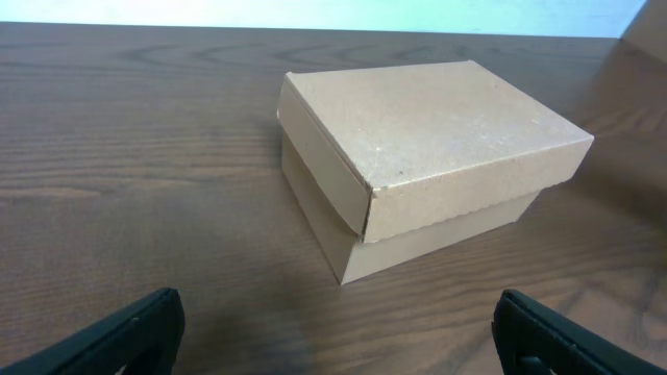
depth from camera for point (264, 318)
Measure in cm. No need to be exact. Return JSON. -> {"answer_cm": 23}
What's the distance from my viewpoint to point (340, 196)? Measure in cm. No need to be exact. Return JSON. -> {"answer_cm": 20}
For this image, determine the depth of point (177, 119). Measure in cm. No need to be exact. Return JSON. -> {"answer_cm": 36}
